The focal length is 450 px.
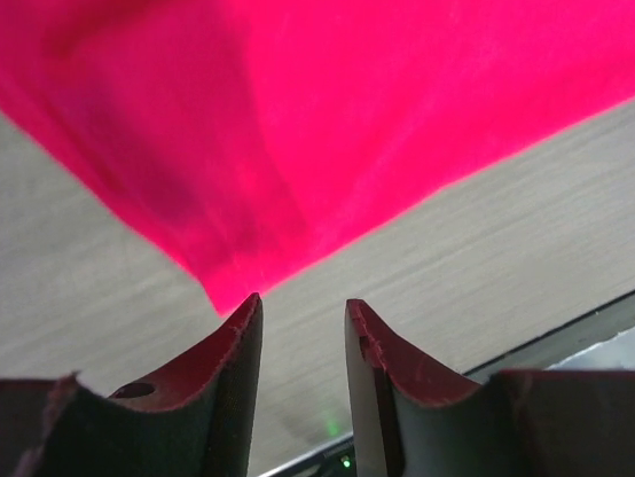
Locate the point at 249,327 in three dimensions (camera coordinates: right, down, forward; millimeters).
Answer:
(-17, 22, 113)

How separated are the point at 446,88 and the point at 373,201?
0.169 feet

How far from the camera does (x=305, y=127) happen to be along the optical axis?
0.144 metres

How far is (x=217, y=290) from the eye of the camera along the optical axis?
188 mm

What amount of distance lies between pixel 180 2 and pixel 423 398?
0.099 m

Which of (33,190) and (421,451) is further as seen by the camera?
(33,190)

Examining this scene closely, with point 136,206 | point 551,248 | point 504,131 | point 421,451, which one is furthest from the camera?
point 551,248

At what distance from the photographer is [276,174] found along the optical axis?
0.155 meters

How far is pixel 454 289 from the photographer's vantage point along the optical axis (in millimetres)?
281

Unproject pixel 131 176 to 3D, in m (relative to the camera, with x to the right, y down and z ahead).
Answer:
(-0.056, -0.019, 0.134)

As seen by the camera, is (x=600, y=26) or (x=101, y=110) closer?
(x=101, y=110)

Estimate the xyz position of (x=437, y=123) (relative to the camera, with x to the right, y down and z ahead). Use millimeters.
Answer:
(44, -42, 165)

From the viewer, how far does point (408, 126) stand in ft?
0.529

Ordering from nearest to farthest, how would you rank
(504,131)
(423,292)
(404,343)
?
(404,343), (504,131), (423,292)

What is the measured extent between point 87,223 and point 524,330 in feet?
1.236

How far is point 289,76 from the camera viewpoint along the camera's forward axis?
129mm

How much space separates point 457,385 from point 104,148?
0.355ft

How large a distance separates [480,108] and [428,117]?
2.3 cm

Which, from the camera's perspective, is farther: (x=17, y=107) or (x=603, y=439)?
(x=17, y=107)

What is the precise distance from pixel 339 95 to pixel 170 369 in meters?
0.095

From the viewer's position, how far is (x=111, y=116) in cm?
11.8

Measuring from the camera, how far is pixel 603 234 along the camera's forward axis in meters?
0.306

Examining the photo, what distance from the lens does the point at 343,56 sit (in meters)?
0.131
